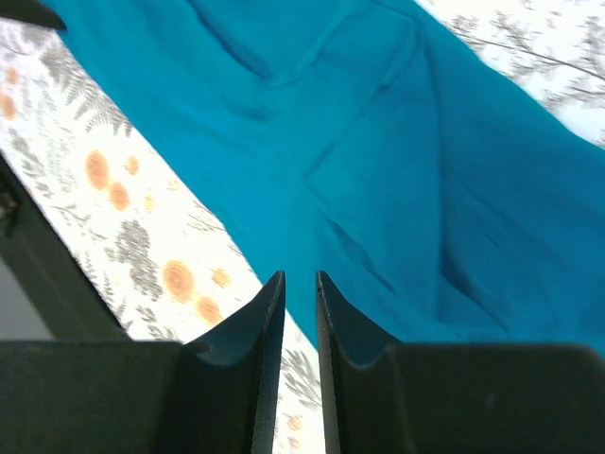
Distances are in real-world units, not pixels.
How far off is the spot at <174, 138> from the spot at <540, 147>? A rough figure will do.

10 inches

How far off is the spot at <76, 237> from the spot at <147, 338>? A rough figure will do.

6 inches

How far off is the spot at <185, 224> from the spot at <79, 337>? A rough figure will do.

10 inches

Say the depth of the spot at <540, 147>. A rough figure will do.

7 inches

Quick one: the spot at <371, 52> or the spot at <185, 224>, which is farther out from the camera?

The spot at <185, 224>

